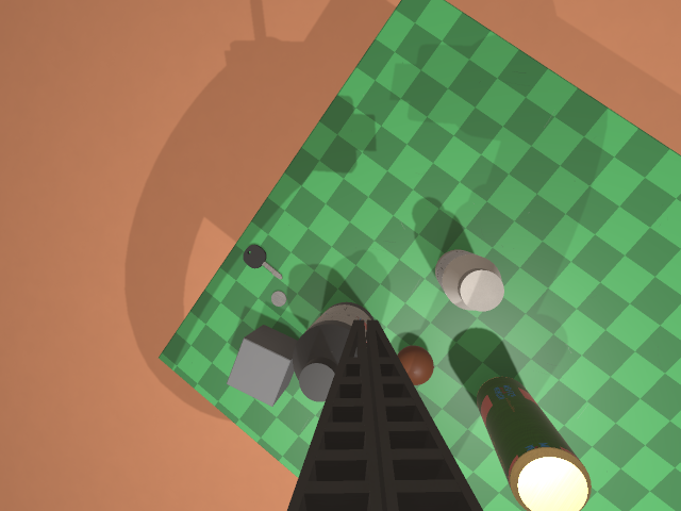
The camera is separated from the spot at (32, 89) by 1249 millimetres.
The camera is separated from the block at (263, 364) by 371 millimetres.
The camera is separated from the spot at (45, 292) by 1299 millimetres.
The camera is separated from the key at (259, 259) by 418 millimetres.
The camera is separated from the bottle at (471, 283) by 261 millimetres.
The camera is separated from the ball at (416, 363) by 359 millimetres.
